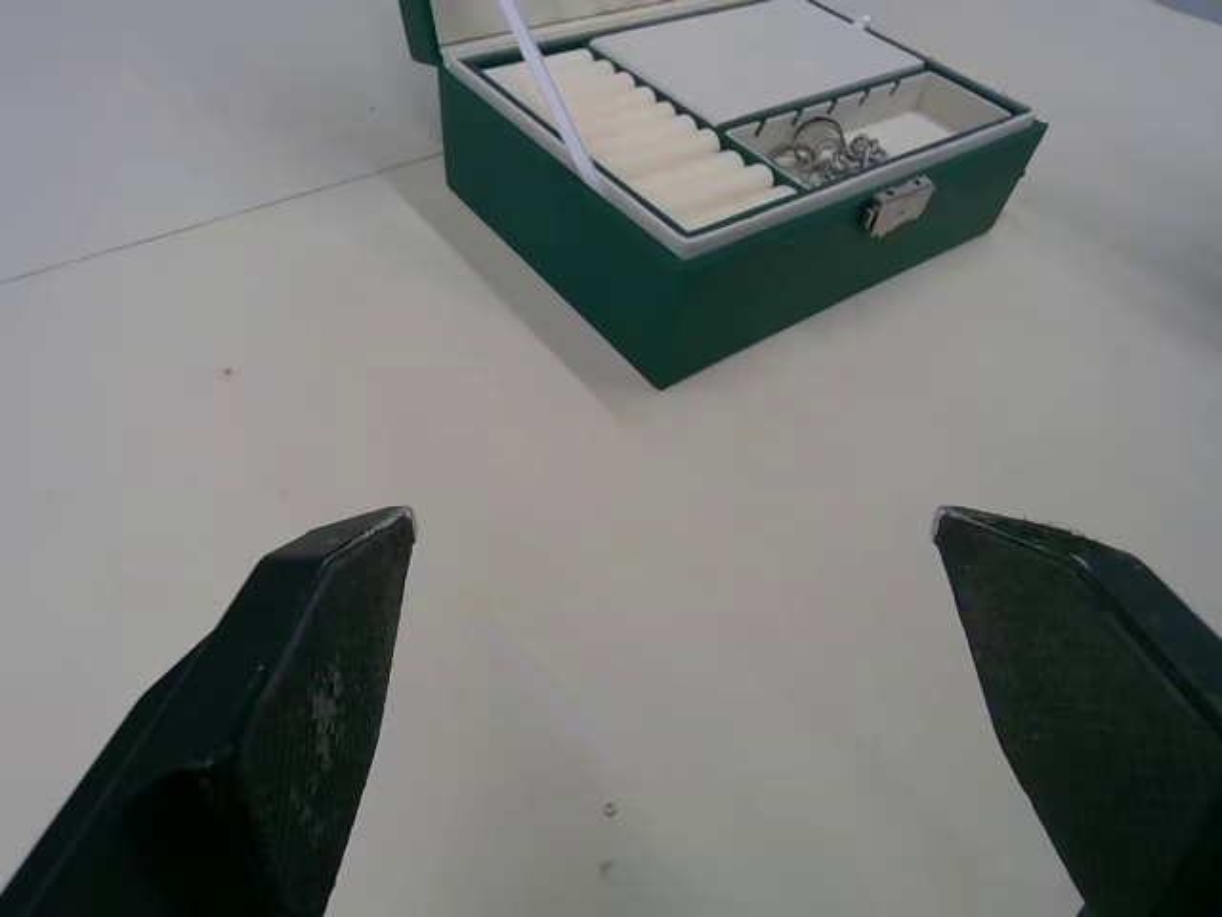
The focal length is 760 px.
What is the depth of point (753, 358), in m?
0.301
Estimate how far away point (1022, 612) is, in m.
0.081
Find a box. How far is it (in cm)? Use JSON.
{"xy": [680, 287], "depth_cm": 25.2}
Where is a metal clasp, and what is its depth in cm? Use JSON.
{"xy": [898, 205], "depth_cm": 29.3}
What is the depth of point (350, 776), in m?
0.075
